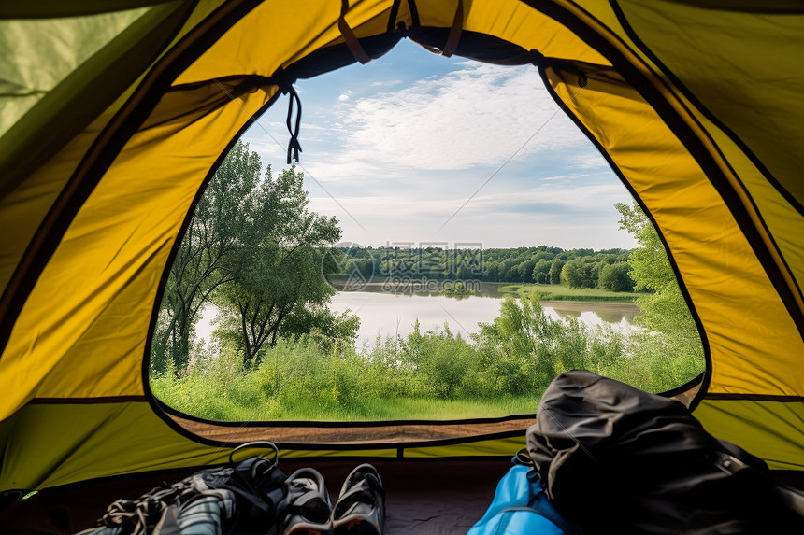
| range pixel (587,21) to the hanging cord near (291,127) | 683 millimetres |
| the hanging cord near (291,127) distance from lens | 1201 millimetres |
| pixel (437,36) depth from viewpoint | 1159 millimetres |
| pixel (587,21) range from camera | 1087 millimetres |
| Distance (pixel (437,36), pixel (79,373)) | 1132 millimetres |
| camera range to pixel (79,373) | 1215 millimetres |
